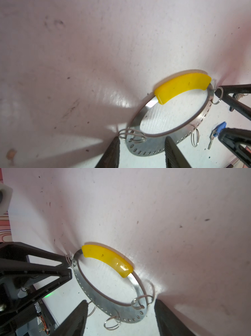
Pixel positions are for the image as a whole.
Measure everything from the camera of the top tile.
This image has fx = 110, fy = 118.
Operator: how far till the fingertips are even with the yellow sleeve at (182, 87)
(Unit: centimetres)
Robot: 4 cm
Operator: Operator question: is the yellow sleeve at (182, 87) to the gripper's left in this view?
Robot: no
